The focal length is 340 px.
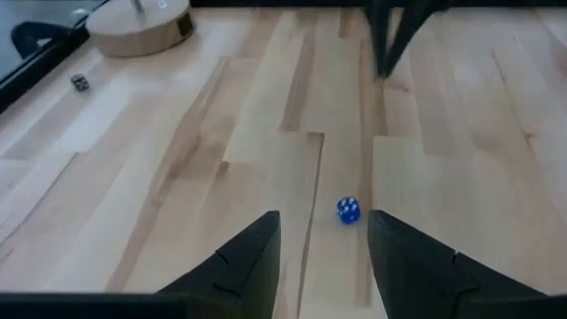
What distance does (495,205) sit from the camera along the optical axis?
0.788 feet

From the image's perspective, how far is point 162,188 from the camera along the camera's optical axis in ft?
0.928

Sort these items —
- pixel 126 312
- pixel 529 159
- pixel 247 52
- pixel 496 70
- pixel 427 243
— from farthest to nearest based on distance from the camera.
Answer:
pixel 247 52, pixel 496 70, pixel 529 159, pixel 427 243, pixel 126 312

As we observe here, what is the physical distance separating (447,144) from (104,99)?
0.361 metres

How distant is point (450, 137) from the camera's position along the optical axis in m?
0.292

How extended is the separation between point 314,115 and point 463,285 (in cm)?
28.0

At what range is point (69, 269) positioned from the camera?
23.8 cm

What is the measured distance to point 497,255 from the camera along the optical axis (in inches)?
8.43

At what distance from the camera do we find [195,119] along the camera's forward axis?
0.344 meters

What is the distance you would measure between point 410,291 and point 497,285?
21 mm

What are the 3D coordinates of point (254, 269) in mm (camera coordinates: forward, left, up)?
(67, 6, -22)

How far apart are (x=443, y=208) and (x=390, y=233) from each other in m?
0.184

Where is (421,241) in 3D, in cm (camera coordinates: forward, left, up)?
(8.0, -3.4, -2.0)

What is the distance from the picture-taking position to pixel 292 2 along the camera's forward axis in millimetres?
511

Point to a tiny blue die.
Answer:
(348, 212)

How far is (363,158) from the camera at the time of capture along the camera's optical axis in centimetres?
28.5

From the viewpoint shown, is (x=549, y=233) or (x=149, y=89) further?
(x=149, y=89)

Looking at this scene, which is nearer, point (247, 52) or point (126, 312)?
point (126, 312)
